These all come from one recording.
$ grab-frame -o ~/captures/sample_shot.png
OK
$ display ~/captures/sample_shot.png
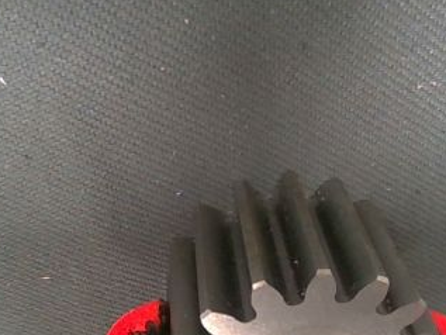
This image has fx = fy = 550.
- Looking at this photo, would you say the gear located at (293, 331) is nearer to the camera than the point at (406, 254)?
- yes
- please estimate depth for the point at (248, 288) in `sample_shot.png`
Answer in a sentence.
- That's 7.4 cm.
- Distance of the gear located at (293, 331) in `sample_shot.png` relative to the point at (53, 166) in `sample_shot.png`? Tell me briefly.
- ~4.4 cm
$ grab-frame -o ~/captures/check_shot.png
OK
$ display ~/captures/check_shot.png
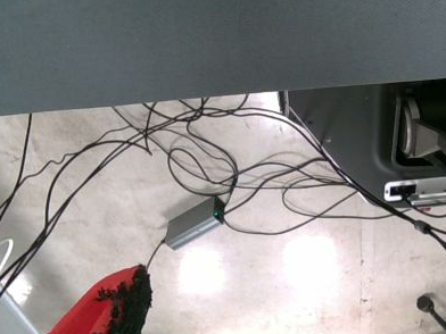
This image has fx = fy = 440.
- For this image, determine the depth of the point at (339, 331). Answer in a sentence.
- It's 191.5 cm away.
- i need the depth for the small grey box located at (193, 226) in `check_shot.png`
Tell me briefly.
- Maybe 140.1 cm.
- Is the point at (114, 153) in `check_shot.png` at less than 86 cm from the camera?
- no
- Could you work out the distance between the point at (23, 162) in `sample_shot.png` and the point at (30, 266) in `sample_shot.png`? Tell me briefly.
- Best guess: 2.1 cm.
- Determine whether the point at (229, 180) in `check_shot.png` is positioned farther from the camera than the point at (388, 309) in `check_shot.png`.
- no
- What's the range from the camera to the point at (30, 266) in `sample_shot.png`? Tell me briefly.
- Estimated at 9.6 cm.
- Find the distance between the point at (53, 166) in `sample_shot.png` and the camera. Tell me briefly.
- 8.6 cm from the camera.
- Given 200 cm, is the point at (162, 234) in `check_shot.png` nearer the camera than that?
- yes
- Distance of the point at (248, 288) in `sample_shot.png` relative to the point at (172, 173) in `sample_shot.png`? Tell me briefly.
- Around 2.4 cm.
